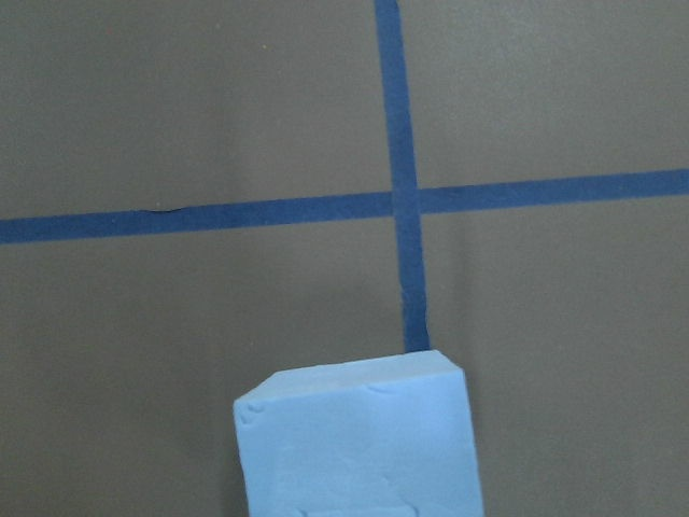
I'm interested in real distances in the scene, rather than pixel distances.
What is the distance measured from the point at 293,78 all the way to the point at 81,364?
5.54 inches

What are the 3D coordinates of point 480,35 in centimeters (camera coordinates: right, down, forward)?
(5.4, -9.0, 19.8)

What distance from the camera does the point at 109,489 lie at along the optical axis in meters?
0.191

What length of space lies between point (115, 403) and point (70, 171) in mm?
94

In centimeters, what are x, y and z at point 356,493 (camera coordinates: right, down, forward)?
(0.3, 6.0, 12.8)

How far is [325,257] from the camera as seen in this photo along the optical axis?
0.637ft

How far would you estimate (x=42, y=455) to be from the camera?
19.3 cm

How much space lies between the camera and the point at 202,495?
18.9 centimetres

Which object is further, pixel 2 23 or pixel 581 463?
pixel 2 23

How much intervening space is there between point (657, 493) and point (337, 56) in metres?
0.205

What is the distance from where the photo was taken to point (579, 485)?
7.20 inches

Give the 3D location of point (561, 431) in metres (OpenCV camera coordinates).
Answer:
(0.080, 0.063, 0.185)

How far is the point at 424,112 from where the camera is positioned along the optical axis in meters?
0.197

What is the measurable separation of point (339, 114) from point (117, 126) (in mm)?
90

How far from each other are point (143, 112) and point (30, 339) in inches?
3.98

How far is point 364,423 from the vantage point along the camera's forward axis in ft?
0.425

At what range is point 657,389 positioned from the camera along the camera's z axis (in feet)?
0.605

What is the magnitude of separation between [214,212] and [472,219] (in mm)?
101

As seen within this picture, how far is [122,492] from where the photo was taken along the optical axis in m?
0.191
